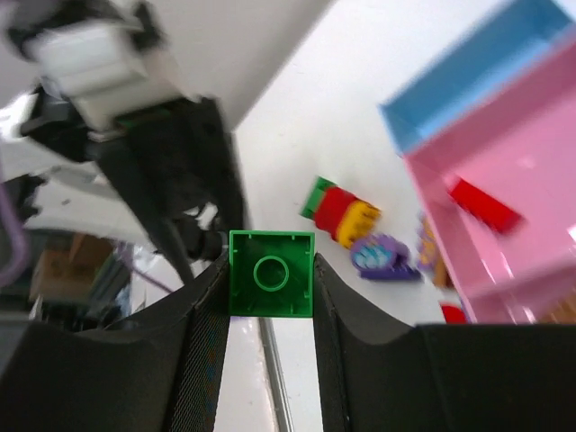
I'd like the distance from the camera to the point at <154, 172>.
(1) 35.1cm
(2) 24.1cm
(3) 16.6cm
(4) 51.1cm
2
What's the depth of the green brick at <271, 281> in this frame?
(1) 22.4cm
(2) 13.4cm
2
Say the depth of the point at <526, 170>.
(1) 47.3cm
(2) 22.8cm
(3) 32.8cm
3
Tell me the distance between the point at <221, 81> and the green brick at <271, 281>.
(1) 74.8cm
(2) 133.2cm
1
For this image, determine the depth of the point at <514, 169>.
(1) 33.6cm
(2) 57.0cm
1
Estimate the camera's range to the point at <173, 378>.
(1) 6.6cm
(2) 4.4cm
1
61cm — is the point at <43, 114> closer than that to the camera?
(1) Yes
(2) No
1
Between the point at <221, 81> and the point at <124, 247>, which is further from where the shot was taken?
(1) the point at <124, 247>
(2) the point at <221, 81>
1
